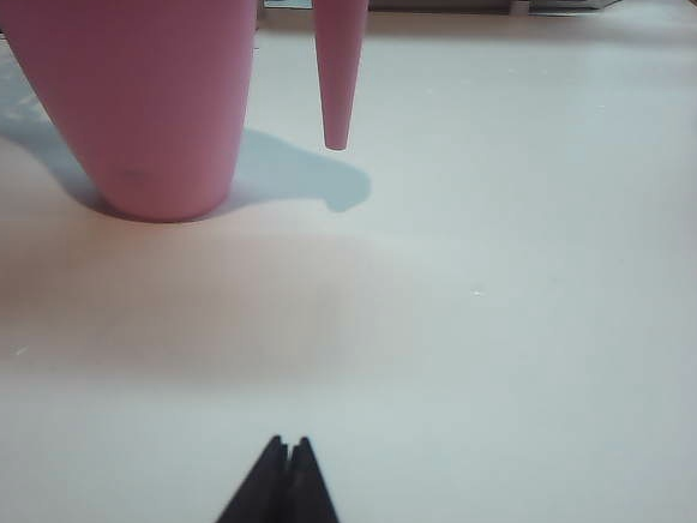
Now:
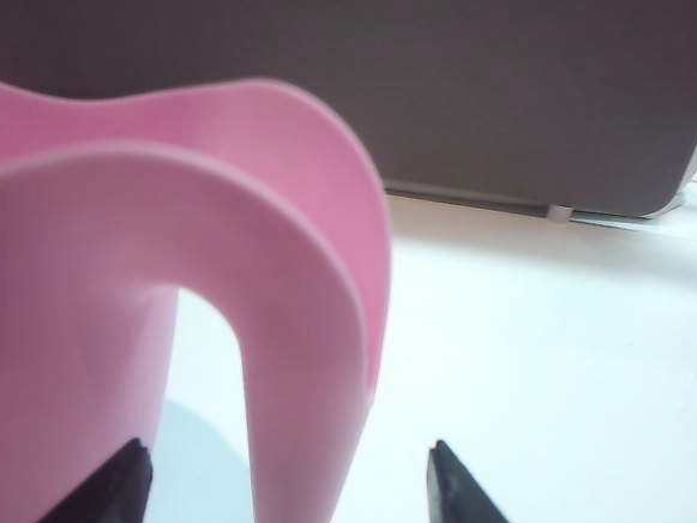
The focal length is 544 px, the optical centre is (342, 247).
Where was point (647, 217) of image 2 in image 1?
[593, 6]
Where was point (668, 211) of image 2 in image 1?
[614, 2]
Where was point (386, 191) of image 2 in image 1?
[373, 9]
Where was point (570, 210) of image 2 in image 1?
[528, 4]
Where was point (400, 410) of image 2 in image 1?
[399, 122]
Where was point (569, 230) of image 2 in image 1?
[529, 21]
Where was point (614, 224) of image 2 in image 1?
[567, 14]
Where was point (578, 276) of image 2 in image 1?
[534, 46]
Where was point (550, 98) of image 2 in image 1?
out of view
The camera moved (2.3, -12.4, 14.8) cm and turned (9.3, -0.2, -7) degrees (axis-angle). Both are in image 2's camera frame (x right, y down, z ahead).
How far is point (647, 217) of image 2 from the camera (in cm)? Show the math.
Match in image 1: (593, 6)
Lens distortion: small
Corrected for the turn = (593, 6) rotated by (-9.3, 0.2, 7) degrees = (603, 135)
Parallax in y = 135 - 217 = -82 px
Pixels from centre = 135 - 247 = -112 px
Depth = (focal length × move down - pixels from centre × move ahead) / parallax = (544 × (-12.4) - (-112) × 14.8) / (-82) = (-6745.6 - (-1657.6)) / (-82) = -5088 / (-82) = 62.0 cm
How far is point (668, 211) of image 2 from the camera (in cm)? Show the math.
Match in image 1: (614, 2)
Lens distortion: small
Corrected for the turn = (614, 2) rotated by (-9.3, 0.2, 7) degrees = (623, 134)
Parallax in y = 134 - 211 = -77 px
Pixels from centre = 134 - 247 = -113 px
Depth = (focal length × move down - pixels from centre × move ahead) / parallax = (544 × (-12.4) - (-113) × 14.8) / (-77) = (-6745.6 - (-1672.4)) / (-77) = -5073.2 / (-77) = 65.9 cm
